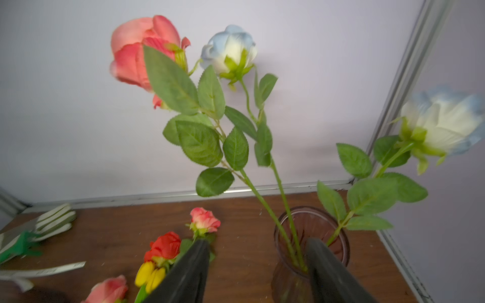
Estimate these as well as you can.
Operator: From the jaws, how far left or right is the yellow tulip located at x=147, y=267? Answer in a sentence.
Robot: That's 234 millimeters to the left.
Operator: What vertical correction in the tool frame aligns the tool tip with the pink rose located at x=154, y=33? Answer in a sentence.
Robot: Move the gripper 109 millimeters up.
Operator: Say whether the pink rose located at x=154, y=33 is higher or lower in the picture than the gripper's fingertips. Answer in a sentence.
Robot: The pink rose located at x=154, y=33 is higher in the picture.
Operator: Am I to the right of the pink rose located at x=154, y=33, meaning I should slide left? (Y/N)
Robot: Y
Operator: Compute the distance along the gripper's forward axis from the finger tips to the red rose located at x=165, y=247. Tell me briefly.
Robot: About 205 millimeters along the axis.
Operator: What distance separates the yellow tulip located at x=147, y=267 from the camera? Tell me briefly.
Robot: Somewhere near 392 millimeters.
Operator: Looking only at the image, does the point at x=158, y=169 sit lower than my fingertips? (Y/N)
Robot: N.
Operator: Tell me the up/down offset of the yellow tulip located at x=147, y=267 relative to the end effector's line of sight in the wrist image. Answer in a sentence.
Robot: Nudge it 312 millimeters down.
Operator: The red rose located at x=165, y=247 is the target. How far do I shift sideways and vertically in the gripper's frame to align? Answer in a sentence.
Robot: Shift 199 millimeters to the left and 289 millimeters down.
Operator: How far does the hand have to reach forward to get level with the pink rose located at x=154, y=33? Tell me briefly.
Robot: Looks like 123 millimeters.
